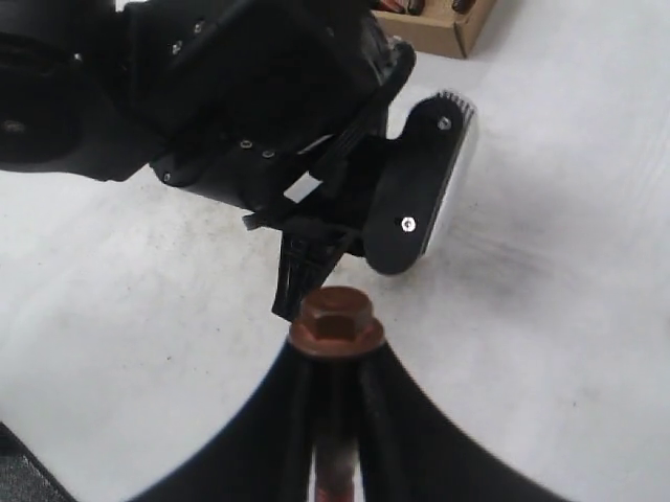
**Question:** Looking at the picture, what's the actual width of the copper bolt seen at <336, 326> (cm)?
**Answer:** 1.8cm

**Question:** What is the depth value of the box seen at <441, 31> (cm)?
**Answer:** 36.8cm

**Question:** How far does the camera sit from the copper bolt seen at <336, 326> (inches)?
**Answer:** 4.0in

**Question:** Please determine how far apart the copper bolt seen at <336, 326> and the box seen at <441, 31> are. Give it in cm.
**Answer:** 31.9cm

